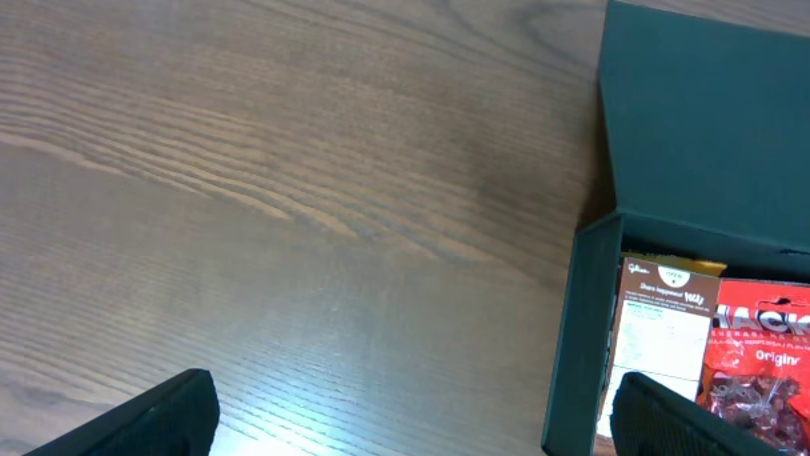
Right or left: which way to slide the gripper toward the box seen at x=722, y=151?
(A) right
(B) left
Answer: (A) right
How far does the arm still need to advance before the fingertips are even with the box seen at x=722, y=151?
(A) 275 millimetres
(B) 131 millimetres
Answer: (A) 275 millimetres
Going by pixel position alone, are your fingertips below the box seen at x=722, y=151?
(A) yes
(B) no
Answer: (A) yes
